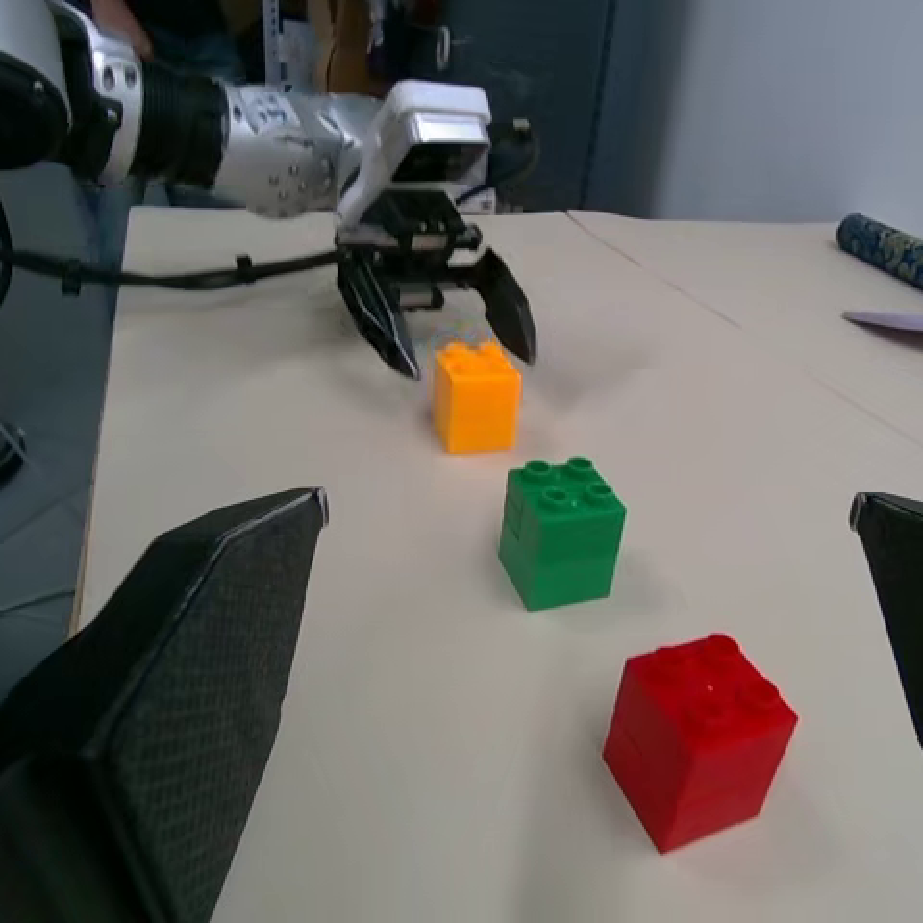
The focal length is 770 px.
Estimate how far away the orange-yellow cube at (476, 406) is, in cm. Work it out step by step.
Actual span ≈ 4.5 cm
Edges: (476, 349), (476, 450)
Span in pixels = 450 - 349 = 101 px
Distance from the camera = focal length * actual span / span in pixels = 770 * 4.5 / 101 = 34.3 cm
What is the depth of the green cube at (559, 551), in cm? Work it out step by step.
Actual span ≈ 5.1 cm
Edges: (552, 607), (571, 458)
Span in pixels = sqrt((571 - 552)^2 + (607 - 458)^2) = 150 px
Distance from the camera = focal length * actual span / span in pixels = 770 * 5.1 / 150 = 26.2 cm
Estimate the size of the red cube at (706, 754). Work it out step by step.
Actual span ≈ 4.9 cm
Edges: (665, 649), (734, 824)
Span in pixels = sqrt((734 - 665)^2 + (824 - 649)^2) = 188 px
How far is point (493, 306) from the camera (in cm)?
40.4
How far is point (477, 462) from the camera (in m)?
0.332
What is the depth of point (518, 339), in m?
0.393
